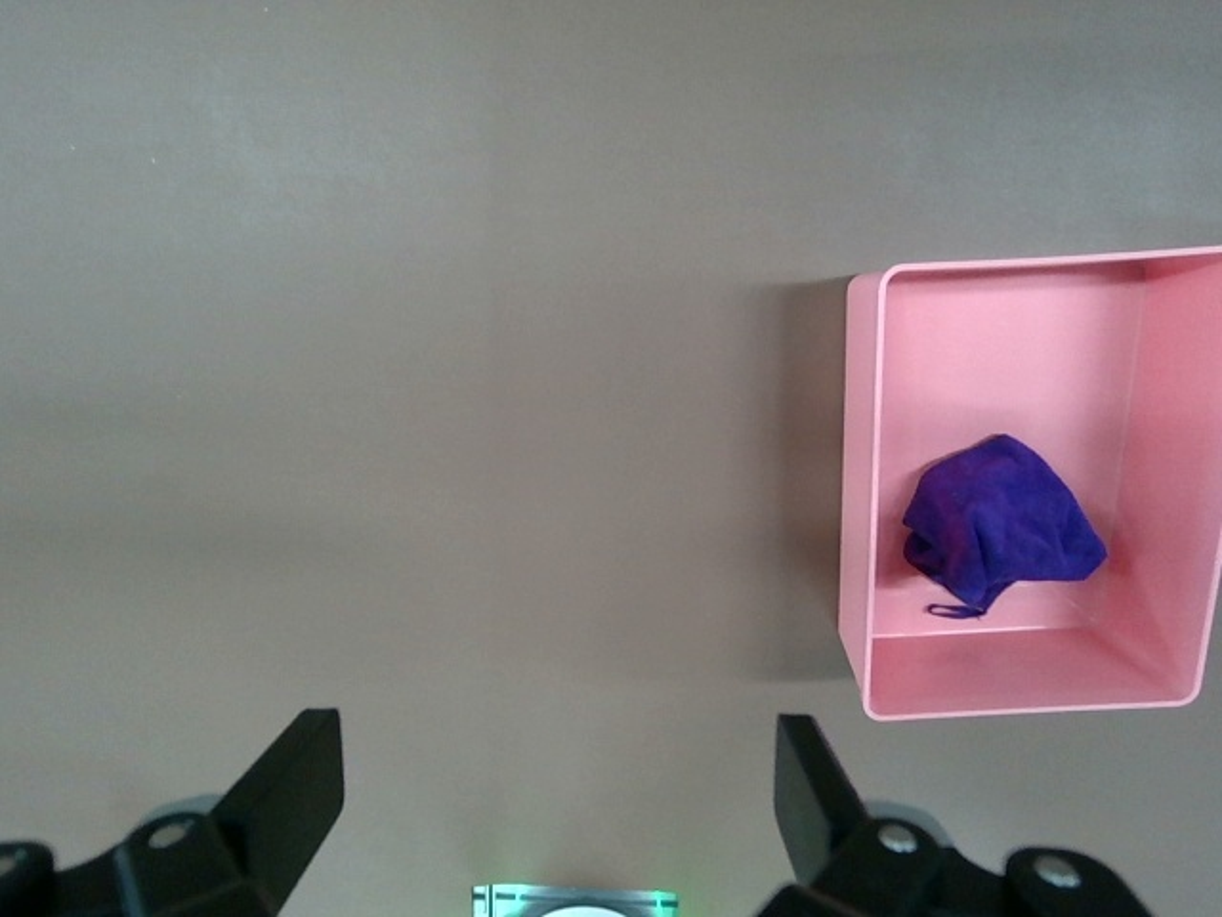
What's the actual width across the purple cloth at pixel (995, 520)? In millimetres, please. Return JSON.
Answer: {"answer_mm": 124}
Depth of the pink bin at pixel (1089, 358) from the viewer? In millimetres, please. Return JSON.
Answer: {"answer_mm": 562}
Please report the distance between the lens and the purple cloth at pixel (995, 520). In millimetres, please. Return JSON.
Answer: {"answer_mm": 530}
